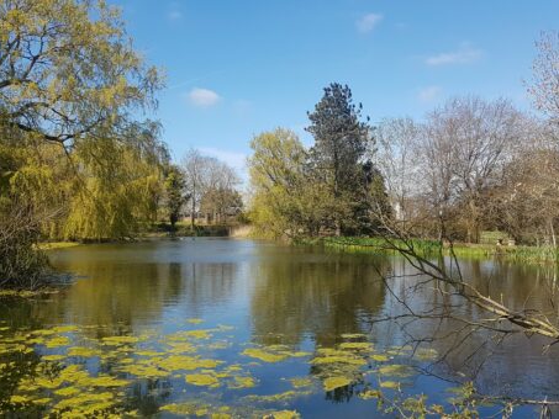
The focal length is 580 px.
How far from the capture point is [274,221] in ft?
132

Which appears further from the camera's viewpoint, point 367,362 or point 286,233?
point 286,233

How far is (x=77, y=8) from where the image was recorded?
13982 millimetres

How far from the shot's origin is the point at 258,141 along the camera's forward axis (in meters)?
42.7

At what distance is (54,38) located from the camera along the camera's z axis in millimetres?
13656

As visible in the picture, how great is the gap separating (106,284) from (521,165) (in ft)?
73.3

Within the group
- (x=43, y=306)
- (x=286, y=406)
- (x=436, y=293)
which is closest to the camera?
(x=286, y=406)

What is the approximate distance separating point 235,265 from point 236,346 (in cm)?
1274

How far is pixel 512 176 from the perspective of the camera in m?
31.0

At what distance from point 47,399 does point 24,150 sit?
905 cm

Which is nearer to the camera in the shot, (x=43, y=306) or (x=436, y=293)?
(x=43, y=306)

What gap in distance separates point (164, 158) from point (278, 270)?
5.19 metres

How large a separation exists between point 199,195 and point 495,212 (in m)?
36.4

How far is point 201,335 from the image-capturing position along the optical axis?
336 inches

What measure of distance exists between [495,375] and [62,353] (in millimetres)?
5263

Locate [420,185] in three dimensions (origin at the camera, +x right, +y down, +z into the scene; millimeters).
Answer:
(8268, -1414, 34038)

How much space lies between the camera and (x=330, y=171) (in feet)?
125

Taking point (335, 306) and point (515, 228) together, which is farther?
point (515, 228)

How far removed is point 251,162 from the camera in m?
43.3

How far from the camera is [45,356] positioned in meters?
7.04

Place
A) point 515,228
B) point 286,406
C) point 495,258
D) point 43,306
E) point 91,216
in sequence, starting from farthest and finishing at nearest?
point 515,228, point 495,258, point 91,216, point 43,306, point 286,406

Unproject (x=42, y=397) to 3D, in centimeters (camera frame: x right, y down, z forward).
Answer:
(-225, 179, 545)

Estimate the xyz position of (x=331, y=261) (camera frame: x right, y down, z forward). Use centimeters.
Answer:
(204, 207, 2282)
